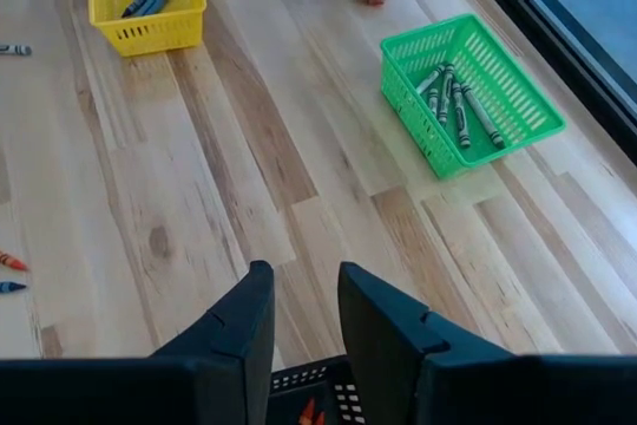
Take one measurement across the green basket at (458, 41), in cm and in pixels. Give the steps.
Real size ≈ 11.7 cm
Opposite edges: (407, 128), (513, 58)
Size in the image = sqrt((513 - 407)^2 + (128 - 58)^2) = 127 px
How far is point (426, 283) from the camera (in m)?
0.337
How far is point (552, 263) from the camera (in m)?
0.348
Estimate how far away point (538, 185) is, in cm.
37.8
